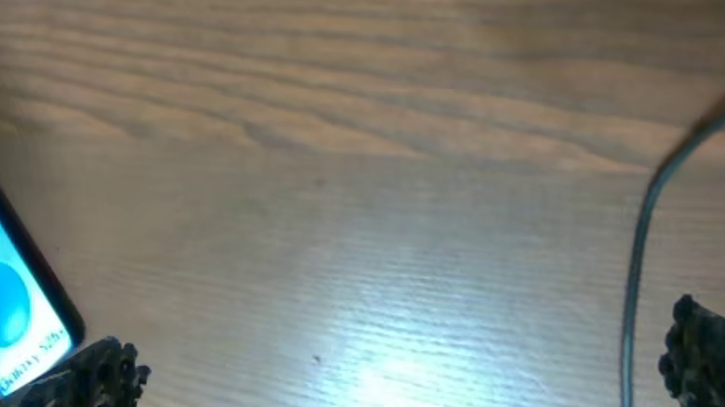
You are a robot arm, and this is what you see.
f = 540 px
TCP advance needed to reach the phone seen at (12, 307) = 19.5cm.
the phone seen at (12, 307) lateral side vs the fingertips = Left.
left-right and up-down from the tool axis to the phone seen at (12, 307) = Left: 23.3cm, then down: 14.5cm.
